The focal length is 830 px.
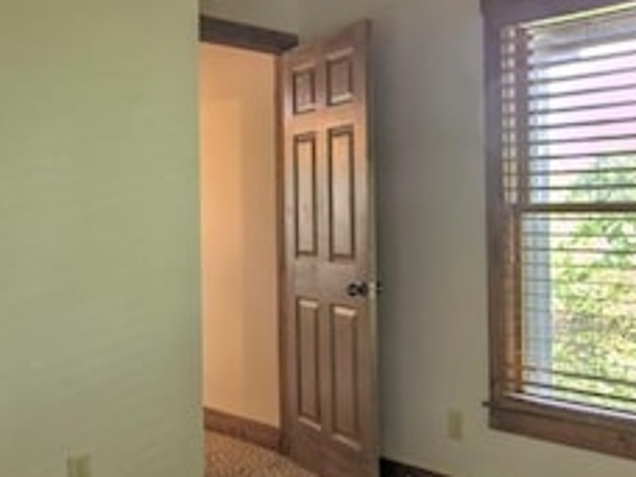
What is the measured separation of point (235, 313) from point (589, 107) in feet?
8.26

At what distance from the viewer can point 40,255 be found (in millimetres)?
2992

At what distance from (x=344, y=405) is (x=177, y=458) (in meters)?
0.85

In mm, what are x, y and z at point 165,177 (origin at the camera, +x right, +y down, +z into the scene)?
(-595, -251, 3333)

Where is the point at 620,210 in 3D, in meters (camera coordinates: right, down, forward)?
(1.13, -0.11, 3.03)

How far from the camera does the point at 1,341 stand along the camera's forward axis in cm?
291

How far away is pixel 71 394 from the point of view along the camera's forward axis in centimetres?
308

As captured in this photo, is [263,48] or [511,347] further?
[263,48]

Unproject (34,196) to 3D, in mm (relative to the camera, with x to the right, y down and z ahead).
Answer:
(-985, -154, 2976)

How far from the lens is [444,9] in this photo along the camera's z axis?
141 inches

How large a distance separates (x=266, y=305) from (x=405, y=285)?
1108 millimetres

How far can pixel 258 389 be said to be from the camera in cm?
474

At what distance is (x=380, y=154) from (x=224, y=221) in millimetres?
1392

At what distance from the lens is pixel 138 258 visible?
3255mm

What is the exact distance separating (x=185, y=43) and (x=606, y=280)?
192 centimetres

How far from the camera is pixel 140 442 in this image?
3.28 metres

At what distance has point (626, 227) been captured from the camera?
9.96 feet

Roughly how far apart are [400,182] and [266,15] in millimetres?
1161

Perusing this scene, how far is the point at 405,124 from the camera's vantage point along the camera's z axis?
3771 millimetres

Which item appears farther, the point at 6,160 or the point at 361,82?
the point at 361,82
